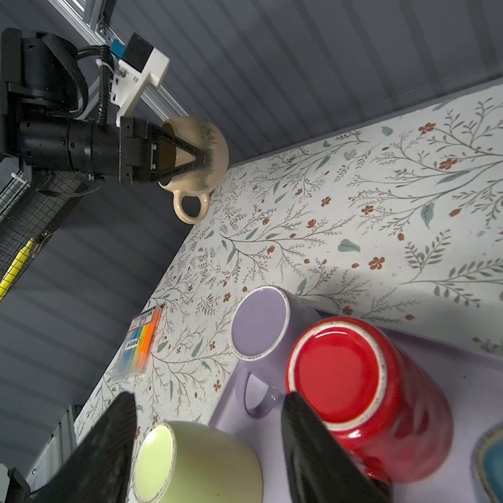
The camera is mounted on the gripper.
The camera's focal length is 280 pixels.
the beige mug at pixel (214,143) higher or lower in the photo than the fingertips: Higher
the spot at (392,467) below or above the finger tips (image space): Below
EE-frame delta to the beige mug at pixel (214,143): Right by 0.01 m, up by 0.03 m, forward by 0.32 m
